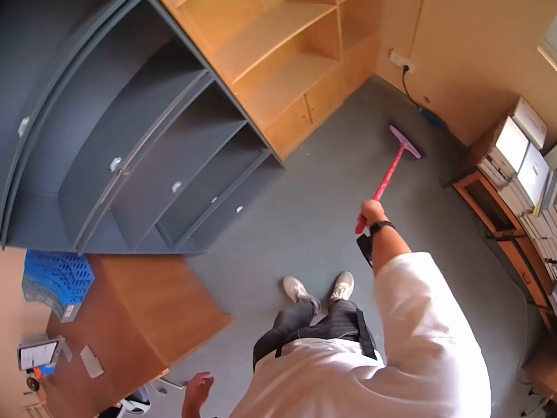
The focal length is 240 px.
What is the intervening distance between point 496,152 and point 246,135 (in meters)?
1.12

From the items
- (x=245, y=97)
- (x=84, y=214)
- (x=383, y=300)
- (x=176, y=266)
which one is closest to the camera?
(x=383, y=300)

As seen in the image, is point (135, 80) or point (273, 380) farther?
point (135, 80)

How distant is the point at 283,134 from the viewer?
4.288 ft

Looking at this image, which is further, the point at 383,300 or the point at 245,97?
the point at 245,97

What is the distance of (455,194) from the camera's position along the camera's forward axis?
1.23m

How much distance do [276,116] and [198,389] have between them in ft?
3.88

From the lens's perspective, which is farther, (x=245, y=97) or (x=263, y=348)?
(x=245, y=97)

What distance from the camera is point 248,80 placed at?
3.456ft

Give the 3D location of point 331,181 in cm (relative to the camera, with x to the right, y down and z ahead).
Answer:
(33.5, -17.0, 147.3)

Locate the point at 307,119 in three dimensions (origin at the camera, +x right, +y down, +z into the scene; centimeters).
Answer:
(16.8, -52.5, 132.8)

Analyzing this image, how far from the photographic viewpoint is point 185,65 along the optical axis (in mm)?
675

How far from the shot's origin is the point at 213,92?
0.78 meters

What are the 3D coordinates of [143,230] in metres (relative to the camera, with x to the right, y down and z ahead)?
(-0.604, 0.104, 0.949)

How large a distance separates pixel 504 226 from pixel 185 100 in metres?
1.61

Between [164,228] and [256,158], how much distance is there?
581mm

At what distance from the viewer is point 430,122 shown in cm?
134.7

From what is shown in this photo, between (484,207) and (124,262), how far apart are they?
195.9cm

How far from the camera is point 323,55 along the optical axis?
1.05 metres

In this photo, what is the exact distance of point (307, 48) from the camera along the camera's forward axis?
3.380 feet

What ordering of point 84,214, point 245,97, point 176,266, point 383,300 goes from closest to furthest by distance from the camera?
point 383,300, point 84,214, point 245,97, point 176,266

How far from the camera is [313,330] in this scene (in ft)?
2.18

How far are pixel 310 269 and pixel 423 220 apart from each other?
740 millimetres
